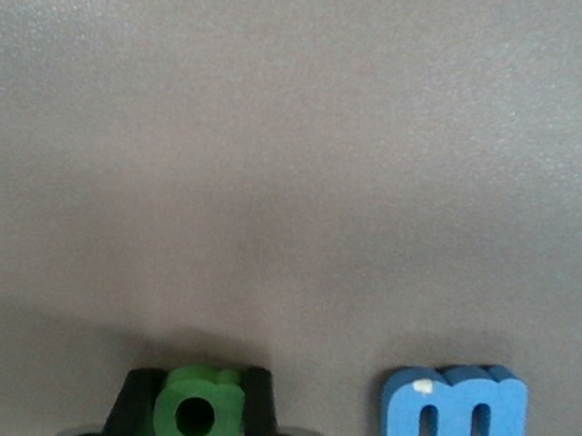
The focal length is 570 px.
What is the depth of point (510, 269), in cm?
14.8
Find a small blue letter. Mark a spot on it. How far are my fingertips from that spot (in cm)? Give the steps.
Where the fingertips would meet: at (197, 425), depth ≈ 16.4 cm
Small blue letter: at (490, 391), depth ≈ 14.5 cm
Forward = object depth − fingertip depth = 14.5 − 16.4 = -1.9 cm
Right of the fingertips ≈ 7.6 cm
Down from the fingertips ≈ -1.6 cm
Distance = √(forward² + right² + down²) = √((-1.9)² + 7.6² + (-1.6)²) = 8.0 cm
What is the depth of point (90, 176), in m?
0.145
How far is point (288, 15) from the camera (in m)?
0.137
